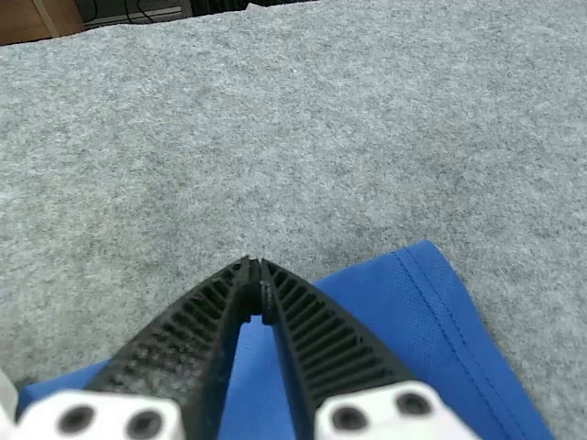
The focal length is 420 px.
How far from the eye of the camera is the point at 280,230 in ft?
0.688

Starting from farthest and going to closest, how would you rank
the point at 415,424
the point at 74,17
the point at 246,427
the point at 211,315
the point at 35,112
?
the point at 74,17 → the point at 35,112 → the point at 246,427 → the point at 211,315 → the point at 415,424

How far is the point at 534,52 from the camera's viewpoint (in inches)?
10.70

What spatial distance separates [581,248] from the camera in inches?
8.42

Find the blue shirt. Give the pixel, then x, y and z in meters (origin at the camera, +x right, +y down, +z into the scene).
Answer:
[404, 303], at (0.048, 0.037, 0.173)

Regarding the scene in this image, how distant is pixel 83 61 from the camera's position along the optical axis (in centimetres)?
25.1

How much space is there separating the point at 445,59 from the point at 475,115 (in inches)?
1.83

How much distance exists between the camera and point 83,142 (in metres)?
0.228

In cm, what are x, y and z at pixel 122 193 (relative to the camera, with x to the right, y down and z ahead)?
(-8.5, -1.1, 21.3)

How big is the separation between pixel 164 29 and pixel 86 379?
0.686 ft

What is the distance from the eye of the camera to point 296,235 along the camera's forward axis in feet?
0.686

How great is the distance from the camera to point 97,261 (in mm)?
198

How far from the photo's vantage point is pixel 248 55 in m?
0.262

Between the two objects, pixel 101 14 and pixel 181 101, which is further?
pixel 101 14

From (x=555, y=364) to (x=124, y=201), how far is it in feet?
0.716

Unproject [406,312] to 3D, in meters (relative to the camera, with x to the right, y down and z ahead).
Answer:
(0.049, 0.040, 0.172)

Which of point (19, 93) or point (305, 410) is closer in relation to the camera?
point (305, 410)

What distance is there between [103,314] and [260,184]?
0.097 meters
